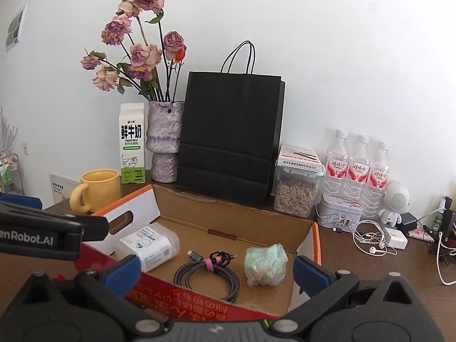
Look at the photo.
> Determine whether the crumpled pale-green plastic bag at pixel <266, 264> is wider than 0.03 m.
Yes.
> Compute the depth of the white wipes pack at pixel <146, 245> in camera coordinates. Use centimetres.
About 32.2 cm.
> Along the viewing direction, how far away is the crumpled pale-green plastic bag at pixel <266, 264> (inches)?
About 11.8 in.
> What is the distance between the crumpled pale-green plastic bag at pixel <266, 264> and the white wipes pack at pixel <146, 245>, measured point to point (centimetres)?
About 16.9 cm.
